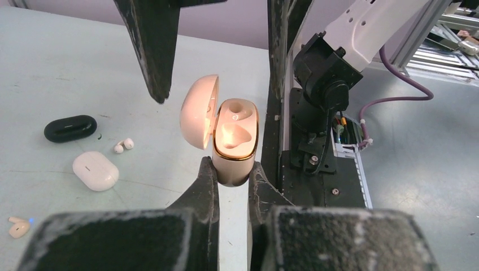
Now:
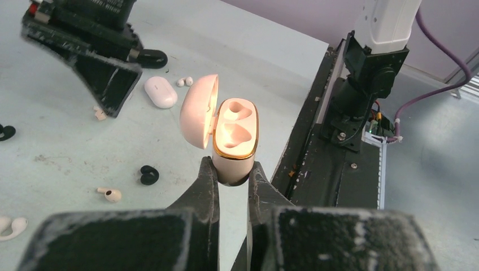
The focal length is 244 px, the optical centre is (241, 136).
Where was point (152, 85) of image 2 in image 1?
[82, 167]
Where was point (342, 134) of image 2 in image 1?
[314, 157]
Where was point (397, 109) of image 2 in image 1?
[359, 108]
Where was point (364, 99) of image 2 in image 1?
[323, 114]
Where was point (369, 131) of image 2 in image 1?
[338, 142]
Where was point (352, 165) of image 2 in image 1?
[334, 191]
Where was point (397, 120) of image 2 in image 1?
[363, 121]
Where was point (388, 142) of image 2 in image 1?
[361, 149]
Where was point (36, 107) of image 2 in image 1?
out of view
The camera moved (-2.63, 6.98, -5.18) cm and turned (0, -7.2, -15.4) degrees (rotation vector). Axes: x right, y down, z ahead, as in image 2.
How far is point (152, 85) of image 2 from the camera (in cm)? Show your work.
Same point in image 1: (82, 167)
Lens distortion: small
With the camera's turn undone = (82, 167) rotated by (0, 7.2, 15.4) degrees = (120, 128)
Shift in y = 128 - 85 = 43 px
Pixels from centre = 128 - 136 = -8 px
Depth = (focal length · move down - pixels from centre · move ahead) / shift = (244 · 6.98 - (-8) · (-5.18)) / 43 = (1703.12 - 41.44) / 43 = 1661.68 / 43 = 38.6 cm
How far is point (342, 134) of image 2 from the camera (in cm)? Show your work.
Same point in image 1: (314, 157)
Lens distortion: small
With the camera's turn undone = (314, 157) rotated by (0, 7.2, 15.4) degrees = (340, 182)
Shift in y = 182 - 134 = 48 px
Pixels from centre = 182 - 136 = 46 px
Depth = (focal length · move down - pixels from centre · move ahead) / shift = (244 · 6.98 - 46 · (-5.18)) / 48 = (1703.12 - (-238.28)) / 48 = 1941.4 / 48 = 40.4 cm
